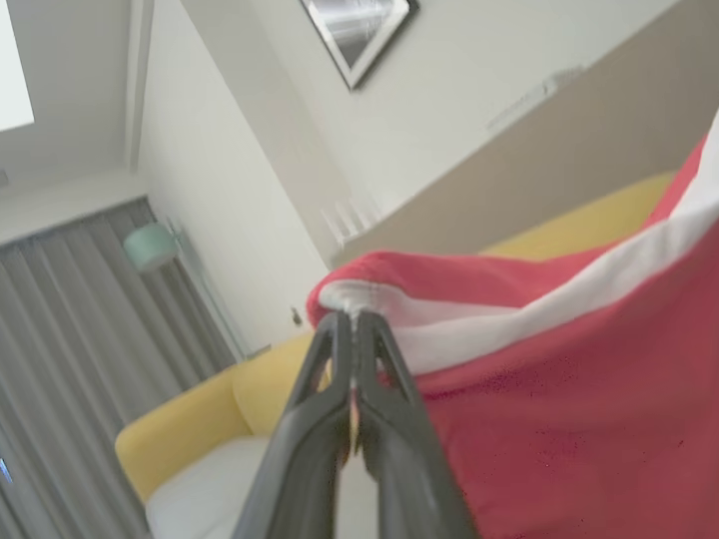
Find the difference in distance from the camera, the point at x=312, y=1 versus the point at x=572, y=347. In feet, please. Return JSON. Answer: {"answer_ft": 5.2}
